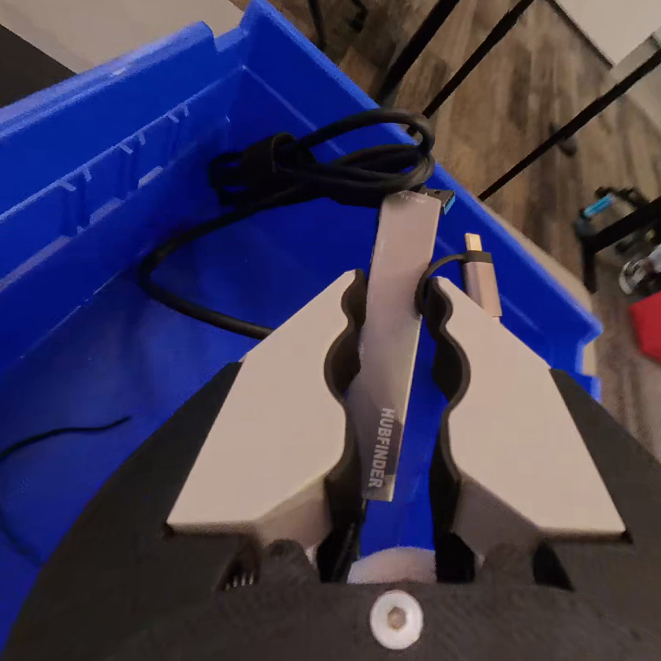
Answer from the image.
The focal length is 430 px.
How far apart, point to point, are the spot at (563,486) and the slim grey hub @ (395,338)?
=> 79 mm
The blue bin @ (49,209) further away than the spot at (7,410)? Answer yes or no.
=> no
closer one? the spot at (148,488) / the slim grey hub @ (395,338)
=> the spot at (148,488)
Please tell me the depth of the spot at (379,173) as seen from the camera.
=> 144 mm
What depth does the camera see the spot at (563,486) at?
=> 64 mm
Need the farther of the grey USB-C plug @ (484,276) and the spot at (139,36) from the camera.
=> the spot at (139,36)
